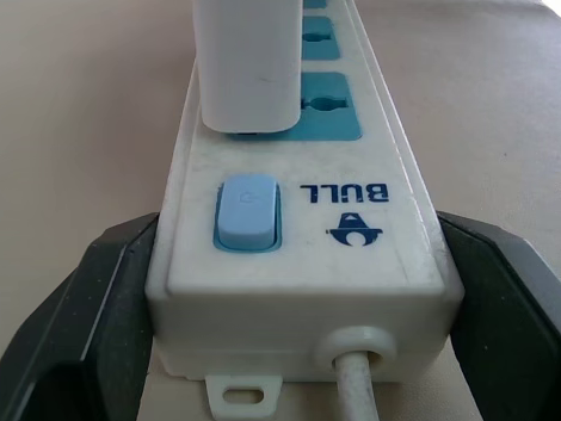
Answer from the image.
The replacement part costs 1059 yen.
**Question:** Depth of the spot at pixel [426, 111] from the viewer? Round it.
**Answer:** 18 centimetres

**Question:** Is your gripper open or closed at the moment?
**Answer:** Open, around the power strip.

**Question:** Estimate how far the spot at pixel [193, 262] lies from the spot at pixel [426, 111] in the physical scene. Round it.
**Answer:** 13 centimetres

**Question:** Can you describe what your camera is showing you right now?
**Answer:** I see a white power strip with blue-green sockets, a light blue button and dark blue BULL lettering that looks upside down from here. A white plug or adapter sits in one of the sockets, and a white cable comes out of the near end. Dark gripper fingers are on either side of the strip, over a plain, pale surface.

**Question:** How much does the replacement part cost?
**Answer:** 1059 yen.

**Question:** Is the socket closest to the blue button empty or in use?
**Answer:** It's in use, with a white plug or adapter in it.

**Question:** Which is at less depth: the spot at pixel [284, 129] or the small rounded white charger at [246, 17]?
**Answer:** the small rounded white charger at [246, 17]

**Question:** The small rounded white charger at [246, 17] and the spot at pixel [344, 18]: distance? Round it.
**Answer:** 9 centimetres

